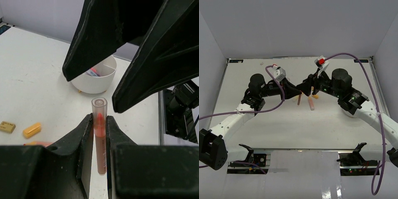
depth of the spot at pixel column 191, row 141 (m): 0.498
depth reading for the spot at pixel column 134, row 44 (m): 0.160
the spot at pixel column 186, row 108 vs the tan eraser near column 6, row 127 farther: spot at pixel column 186, row 108
